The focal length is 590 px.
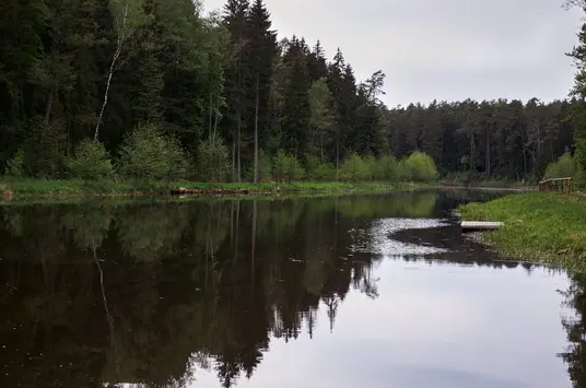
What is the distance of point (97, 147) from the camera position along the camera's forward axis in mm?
43934

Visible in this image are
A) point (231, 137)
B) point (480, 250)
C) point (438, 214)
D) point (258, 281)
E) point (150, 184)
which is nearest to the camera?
point (258, 281)

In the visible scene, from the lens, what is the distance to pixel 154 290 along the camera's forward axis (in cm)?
1107

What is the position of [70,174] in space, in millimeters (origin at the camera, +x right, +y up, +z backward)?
(-16354, 1447, -43563)

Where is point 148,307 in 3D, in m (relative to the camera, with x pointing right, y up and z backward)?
(-2.37, -1.86, -9.67)

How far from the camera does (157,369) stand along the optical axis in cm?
693

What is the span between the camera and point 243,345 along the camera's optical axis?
7897mm

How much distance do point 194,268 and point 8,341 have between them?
628 centimetres

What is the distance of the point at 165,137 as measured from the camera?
51.8m

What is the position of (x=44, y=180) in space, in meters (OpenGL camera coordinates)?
(-17.08, 0.90, -40.73)

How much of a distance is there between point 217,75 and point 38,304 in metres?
49.5

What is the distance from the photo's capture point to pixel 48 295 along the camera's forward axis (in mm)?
10339

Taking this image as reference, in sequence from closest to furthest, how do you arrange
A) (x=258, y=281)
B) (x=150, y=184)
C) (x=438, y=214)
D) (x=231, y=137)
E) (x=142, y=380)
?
(x=142, y=380) < (x=258, y=281) < (x=438, y=214) < (x=150, y=184) < (x=231, y=137)

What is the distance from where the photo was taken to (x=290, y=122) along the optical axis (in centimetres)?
7671

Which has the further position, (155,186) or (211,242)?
(155,186)

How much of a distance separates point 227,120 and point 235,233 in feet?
145

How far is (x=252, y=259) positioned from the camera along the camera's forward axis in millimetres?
15484

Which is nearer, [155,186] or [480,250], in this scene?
[480,250]

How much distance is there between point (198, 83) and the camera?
56.6m

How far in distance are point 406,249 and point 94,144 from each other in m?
31.4

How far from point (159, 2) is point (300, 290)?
152 ft

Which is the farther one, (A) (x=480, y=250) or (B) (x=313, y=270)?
(A) (x=480, y=250)

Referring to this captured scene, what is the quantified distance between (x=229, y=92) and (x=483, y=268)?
5029cm
